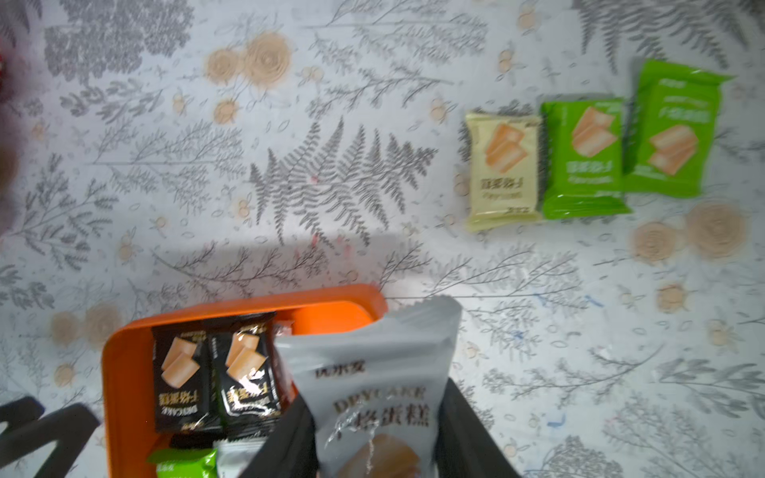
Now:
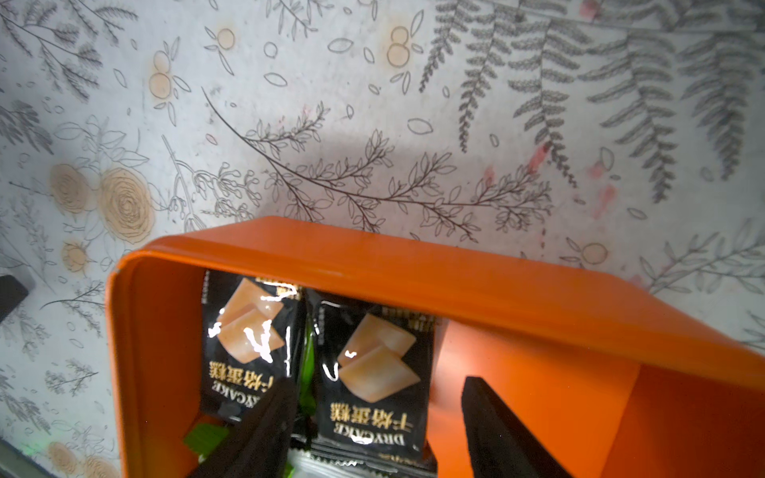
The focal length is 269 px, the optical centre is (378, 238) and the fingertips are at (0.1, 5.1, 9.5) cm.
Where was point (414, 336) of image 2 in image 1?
[258, 337]
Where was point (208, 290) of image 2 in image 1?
[156, 351]
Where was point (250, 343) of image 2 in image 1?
[182, 373]
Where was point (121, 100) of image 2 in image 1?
[101, 265]
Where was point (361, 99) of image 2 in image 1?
[231, 234]
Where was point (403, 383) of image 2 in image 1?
[259, 364]
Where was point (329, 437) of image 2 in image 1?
[233, 419]
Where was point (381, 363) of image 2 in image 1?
[246, 358]
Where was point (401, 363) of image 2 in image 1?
[255, 353]
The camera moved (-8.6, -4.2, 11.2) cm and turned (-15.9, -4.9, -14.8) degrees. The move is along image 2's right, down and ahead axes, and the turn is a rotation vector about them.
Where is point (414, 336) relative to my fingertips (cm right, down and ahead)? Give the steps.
In image 1: (258, 337)
Lens distortion: small
With the camera's turn undone = (258, 337) rotated by (15.9, 4.9, 14.8) degrees = (279, 229)
Parallax in x = 279 - 414 = -135 px
Pixels from centre = 279 - 378 = -99 px
Depth = (focal length * move right - pixels from centre * move ahead) / parallax = (269 * (-8.6) - (-99) * 11.2) / (-135) = (-2313.4 - (-1108.8)) / (-135) = -1204.6 / (-135) = 8.9 cm
Right of the camera: about 1.2 cm
Down from the camera: about 3.0 cm
Offset = (right, down, depth) - fingertips = (1.2, 3.0, 8.9) - (0.1, 5.1, 9.5) = (1.1, -2.1, -0.6) cm
Is that point where the fingertips would close? no
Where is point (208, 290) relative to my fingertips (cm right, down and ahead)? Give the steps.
In image 1: (156, 351)
Lens distortion: small, but non-square pixels can throw off triangulation
Depth by eye: about 10.7 cm
Right of the camera: about -6.8 cm
Down from the camera: about 1.9 cm
Offset = (right, down, depth) - fingertips = (-6.8, 1.9, 10.7) - (0.1, 5.1, 9.5) = (-6.9, -3.2, 1.2) cm
Is that point where the fingertips would close? no
